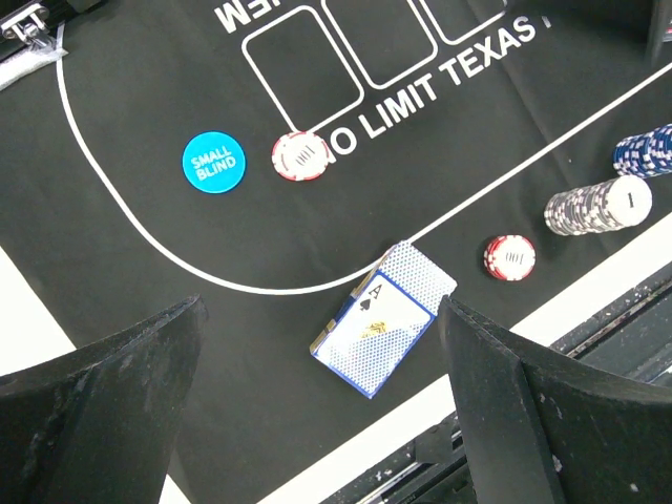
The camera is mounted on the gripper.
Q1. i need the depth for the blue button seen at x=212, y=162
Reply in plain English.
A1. The depth is 338mm.

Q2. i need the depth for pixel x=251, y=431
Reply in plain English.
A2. The depth is 355mm.

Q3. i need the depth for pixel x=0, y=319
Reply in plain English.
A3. The depth is 323mm.

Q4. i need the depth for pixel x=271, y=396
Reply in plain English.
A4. The depth is 356mm.

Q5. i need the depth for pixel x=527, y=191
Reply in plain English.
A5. The depth is 380mm.

